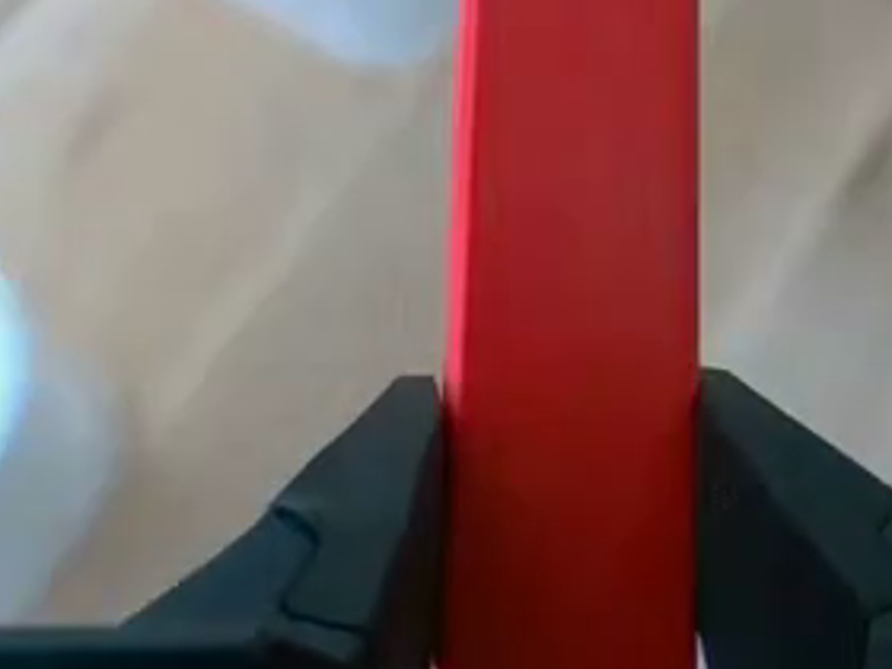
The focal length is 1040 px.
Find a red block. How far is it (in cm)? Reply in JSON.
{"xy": [575, 199], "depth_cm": 9.9}
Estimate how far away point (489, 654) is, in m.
0.09
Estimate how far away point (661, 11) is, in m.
0.10
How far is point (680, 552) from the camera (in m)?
0.09
